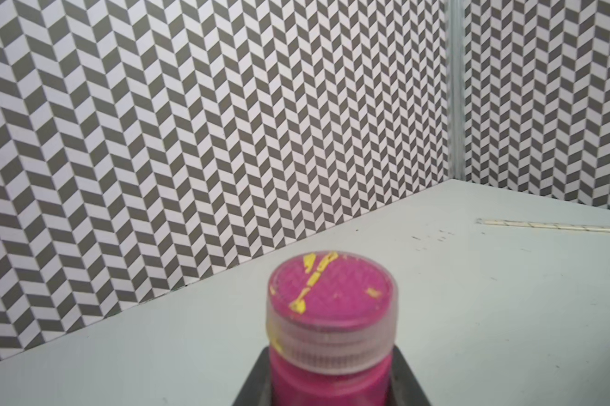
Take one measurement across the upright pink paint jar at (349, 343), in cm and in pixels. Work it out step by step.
Actual size ~ 2.9 cm
Edge pixels: (270, 343), (393, 343)
Apparent size = 393 - 270 = 123 px
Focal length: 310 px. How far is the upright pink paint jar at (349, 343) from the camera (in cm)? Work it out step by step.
Distance from the camera = focal length * actual size / apparent size = 310 * 2.9 / 123 = 7.3 cm
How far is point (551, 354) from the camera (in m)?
0.30
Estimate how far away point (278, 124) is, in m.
0.58
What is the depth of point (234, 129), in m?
0.54
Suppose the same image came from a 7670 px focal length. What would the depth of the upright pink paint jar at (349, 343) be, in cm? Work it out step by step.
Distance from the camera = focal length * actual size / apparent size = 7670 * 2.9 / 123 = 180.8 cm
